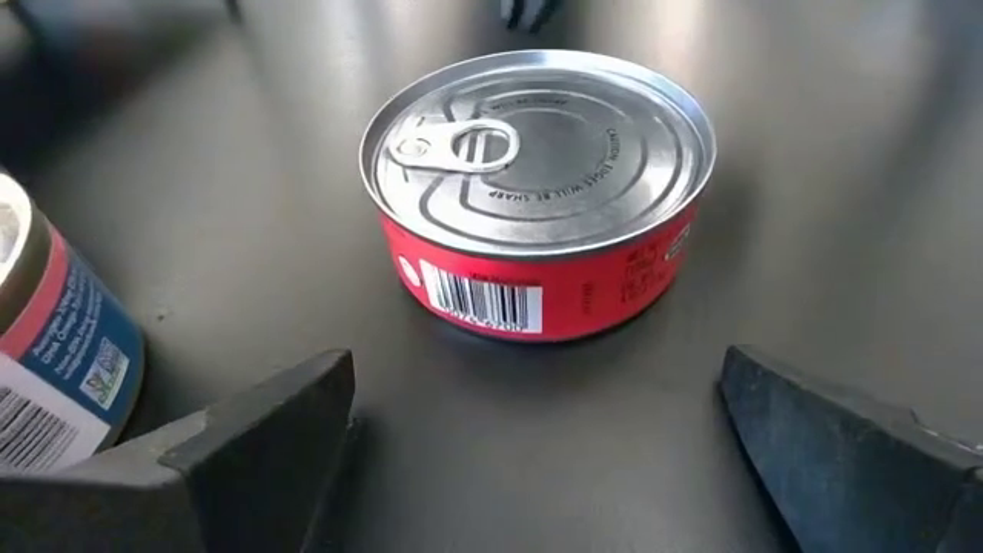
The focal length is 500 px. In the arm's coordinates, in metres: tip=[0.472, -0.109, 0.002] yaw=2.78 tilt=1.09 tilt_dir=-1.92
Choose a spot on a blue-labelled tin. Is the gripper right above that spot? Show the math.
Blue-labelled tin: pixel (45, 354)
Spot straight below the gripper: (540, 383)
Gap right in the picture ≈ -0.091 m
Gap up in the picture ≈ -0.010 m (as if seen from straight overhead; perspective puts the point's pixel above the landing spot)
Picture right, in the arm's axes = (cos(yaw), sin(yaw)) = (cos(2.78), sin(2.78)) = (-0.935, 0.354)
Picture up, in the arm's axes = (-sin(yaw), cos(yaw)) = (-0.354, -0.935)
Move = gap right × picture right + gap up × picture up = -0.091 × (-0.935, 0.354) + (-0.010) × (-0.354, -0.935) = (0.089, -0.023) m
Goal = tip + move = (0.472, -0.109) + (0.089, -0.023) = (0.561, -0.132) m
Length of the move = √(0.089² + (-0.023)²) = 0.092 m
Lined up (within 0.02 m)? 0.092 ≥ 0.02, so no
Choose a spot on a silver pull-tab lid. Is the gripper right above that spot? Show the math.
Silver pull-tab lid: pixel (536, 194)
Spot straight below the gripper: (540, 383)
Gap right in the picture ≈ 0.000 m
Gap up in the picture ≈ 0.029 m
Picture right, in the arm's axes = (cos(yaw), sin(yaw)) = (cos(2.78), sin(2.78)) = (-0.935, 0.354)
Picture up, in the arm's axes = (-sin(yaw), cos(yaw)) = (-0.354, -0.935)
Move = gap right × picture right + gap up × picture up = 0.000 × (-0.935, 0.354) + 0.029 × (-0.354, -0.935) = (-0.010, -0.027) m
Goal = tip + move = (0.472, -0.109) + (-0.010, -0.027) = (0.462, -0.136) m
Length of the move = √((-0.010)² + (-0.027)²) = 0.029 m
Lined up (within 0.02 m)? 0.029 ≥ 0.02, so no
